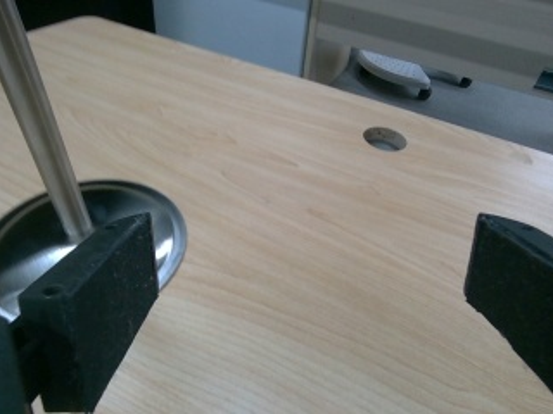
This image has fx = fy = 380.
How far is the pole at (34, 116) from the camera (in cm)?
19.5
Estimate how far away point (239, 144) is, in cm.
39.7
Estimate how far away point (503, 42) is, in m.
1.201
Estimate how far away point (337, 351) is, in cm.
23.8
